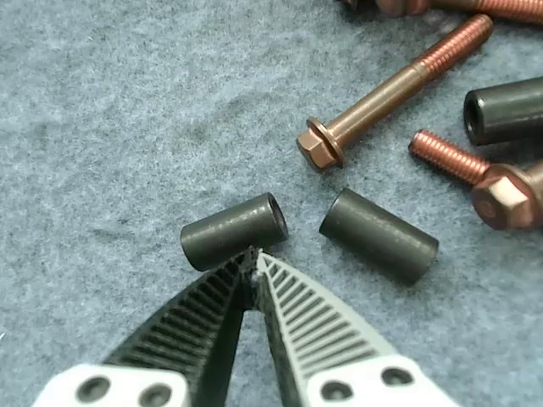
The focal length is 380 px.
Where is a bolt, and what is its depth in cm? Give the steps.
Location: (395, 90)
Edge pixels: (306, 157), (470, 18)
Size in the image = √((470 − 306)² + (157 − 18)²) = 215 px
Physical size ≈ 7.3 cm
Depth = focal length × physical size ÷ size in the image = 380 × 7.3 ÷ 215 = 12.9 cm
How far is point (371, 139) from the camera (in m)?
0.137
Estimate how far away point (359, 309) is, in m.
0.133
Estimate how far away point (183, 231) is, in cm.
13.6
